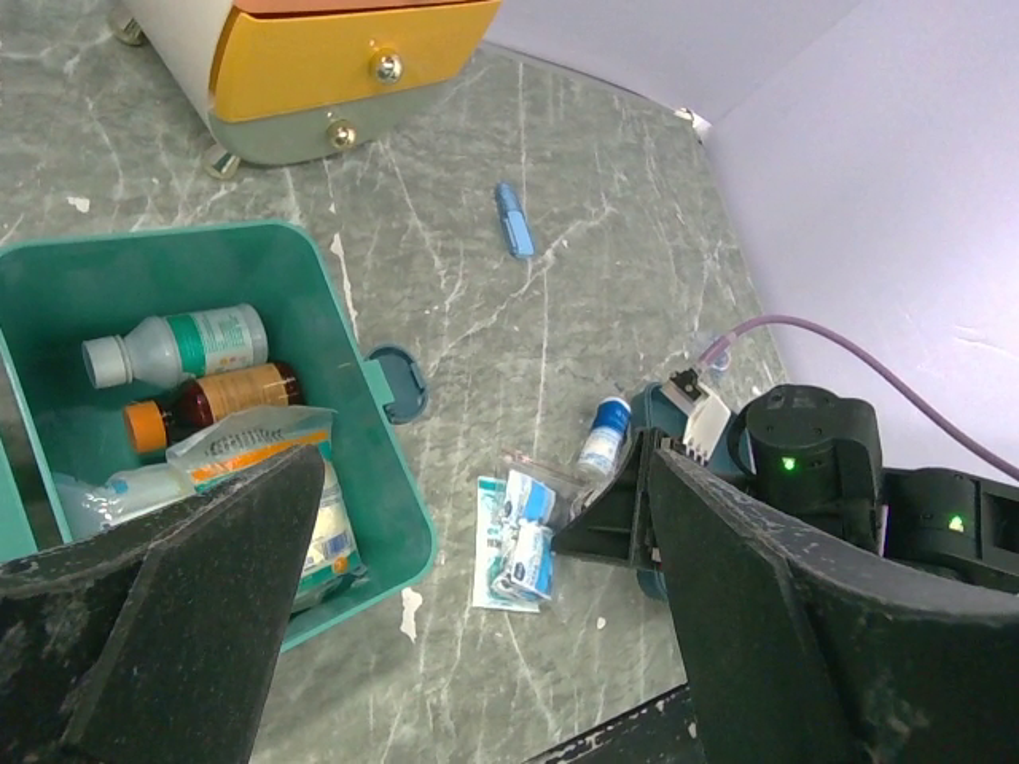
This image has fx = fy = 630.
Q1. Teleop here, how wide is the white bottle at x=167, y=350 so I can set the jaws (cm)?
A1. 4.0 cm

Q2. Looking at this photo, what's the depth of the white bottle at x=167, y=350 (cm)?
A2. 37.1 cm

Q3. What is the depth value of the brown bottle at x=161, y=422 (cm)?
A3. 36.1 cm

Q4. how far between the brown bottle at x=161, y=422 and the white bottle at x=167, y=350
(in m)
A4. 0.043 m

